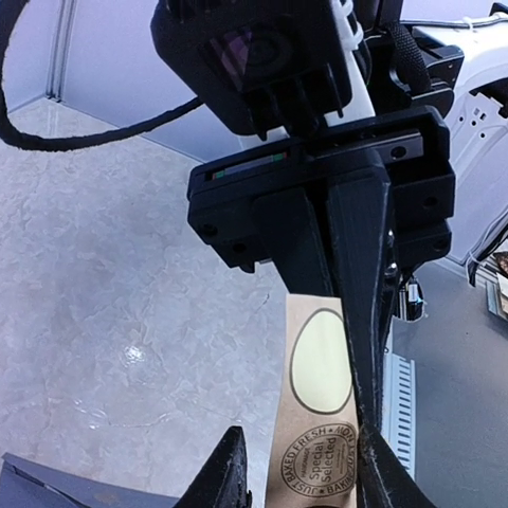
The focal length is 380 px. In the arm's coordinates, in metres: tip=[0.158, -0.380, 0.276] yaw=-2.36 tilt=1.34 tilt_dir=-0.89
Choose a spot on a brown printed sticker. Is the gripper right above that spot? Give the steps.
Brown printed sticker: pixel (322, 466)
Going straight down, the gripper lands at: (300, 440)
Gap right in the picture ≈ 0.005 m
Gap up in the picture ≈ -0.008 m
Picture right, in the arm's axes = (cos(yaw), sin(yaw)) = (cos(-2.36), sin(-2.36)) = (-0.710, -0.704)
Picture up, in the arm's axes = (-sin(yaw), cos(yaw)) = (0.704, -0.710)
Move = gap right × picture right + gap up × picture up = 0.005 × (-0.710, -0.704) + (-0.008) × (0.704, -0.710) = (-0.009, 0.002) m
Goal = tip + move = (0.158, -0.380) + (-0.009, 0.002) = (0.149, -0.378) m
Distance to move = √((-0.009)² + 0.002²) = 0.009 m
Lined up (within 0.02 m)? 0.009 < 0.02, so yes
